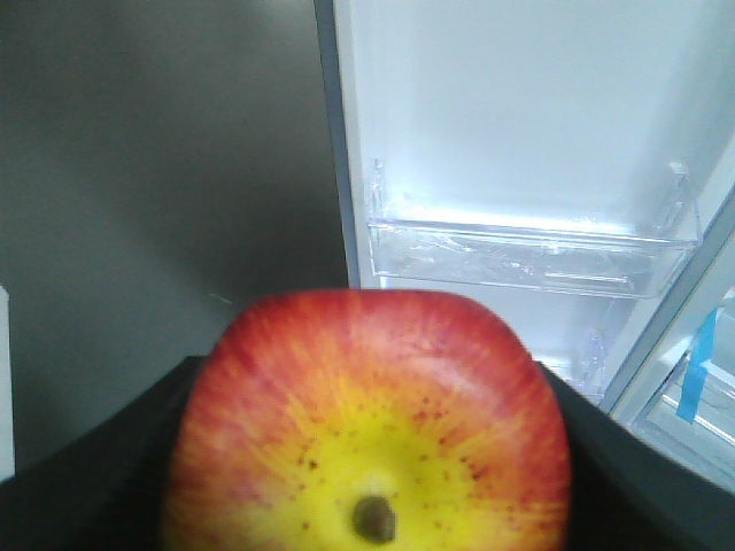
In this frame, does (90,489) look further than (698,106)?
No

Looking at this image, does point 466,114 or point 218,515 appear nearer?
point 218,515

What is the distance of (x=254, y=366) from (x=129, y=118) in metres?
1.998

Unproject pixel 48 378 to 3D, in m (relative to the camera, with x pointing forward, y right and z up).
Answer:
(1.320, -0.723, -0.272)

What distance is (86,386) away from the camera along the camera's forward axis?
4.259 feet

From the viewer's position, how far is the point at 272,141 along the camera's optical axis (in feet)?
5.721

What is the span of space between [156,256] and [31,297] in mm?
306

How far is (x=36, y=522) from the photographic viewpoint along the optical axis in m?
0.062

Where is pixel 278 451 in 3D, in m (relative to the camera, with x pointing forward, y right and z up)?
(0.083, -0.012, -0.028)

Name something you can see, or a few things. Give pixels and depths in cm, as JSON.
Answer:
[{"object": "apple", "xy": [369, 425], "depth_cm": 8.7}]

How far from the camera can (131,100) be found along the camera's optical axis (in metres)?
1.922

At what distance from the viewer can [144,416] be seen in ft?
0.295

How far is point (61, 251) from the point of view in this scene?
1.509 metres

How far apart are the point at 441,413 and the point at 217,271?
1397 mm

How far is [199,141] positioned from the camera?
1774 mm

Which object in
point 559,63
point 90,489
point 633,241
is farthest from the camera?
point 633,241

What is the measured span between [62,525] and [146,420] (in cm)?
2.7

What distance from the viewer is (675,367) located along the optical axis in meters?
0.772
